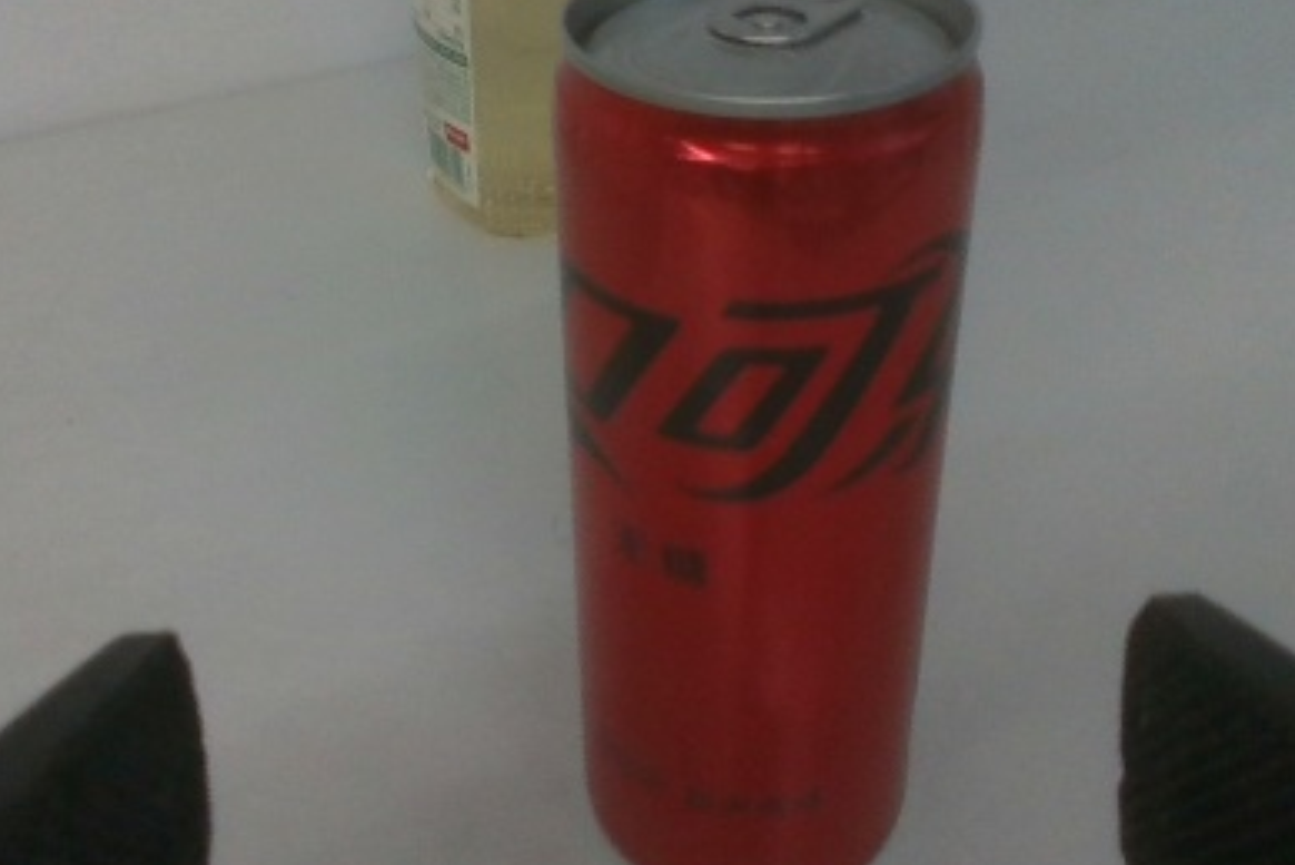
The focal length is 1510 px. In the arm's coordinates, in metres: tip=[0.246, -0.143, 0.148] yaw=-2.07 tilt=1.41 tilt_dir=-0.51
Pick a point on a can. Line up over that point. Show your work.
Can: at (765, 85)
Spot straight below the gripper: below the picture
Error right in the picture ≈ 0.013 m
Error up in the picture ≈ 0.079 m
Picture right, in the arm's axes = (cos(yaw), sin(yaw)) = (cos(-2.07), sin(-2.07)) = (-0.479, -0.878)
Picture up, in the arm's axes = (-sin(yaw), cos(yaw)) = (0.878, -0.479)
Move = error right × picture right + error up × picture up = 0.013 × (-0.479, -0.878) + 0.079 × (0.878, -0.479) = (0.063, -0.049) m
New position = tip + move = (0.246, -0.143) + (0.063, -0.049) = (0.309, -0.192) m
Length of the move = √(0.063² + (-0.049)²) = 0.080 m
Lined up already (within 0.02 m)? 0.080 ≥ 0.02, so no
